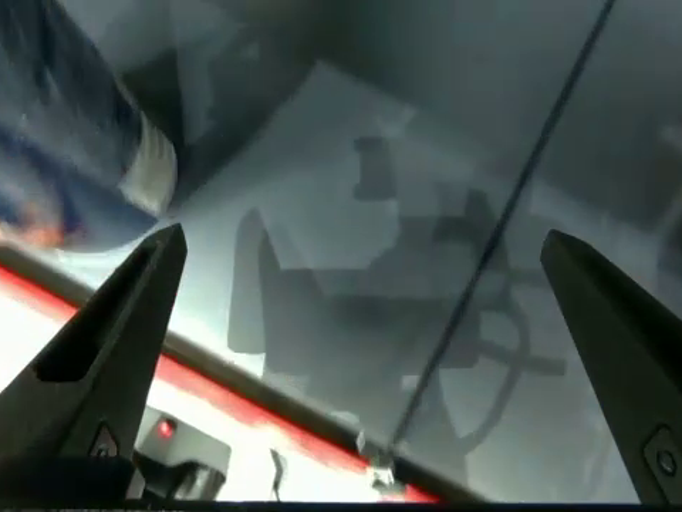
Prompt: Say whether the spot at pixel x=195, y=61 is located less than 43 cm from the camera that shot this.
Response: yes

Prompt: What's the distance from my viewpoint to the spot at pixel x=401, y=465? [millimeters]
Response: about 191 mm

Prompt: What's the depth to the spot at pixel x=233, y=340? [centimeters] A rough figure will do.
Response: about 19 cm

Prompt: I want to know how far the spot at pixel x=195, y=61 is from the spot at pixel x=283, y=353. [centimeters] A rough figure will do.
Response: about 13 cm

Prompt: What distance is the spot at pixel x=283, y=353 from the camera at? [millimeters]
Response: about 194 mm

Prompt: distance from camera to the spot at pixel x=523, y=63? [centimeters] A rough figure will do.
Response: about 22 cm

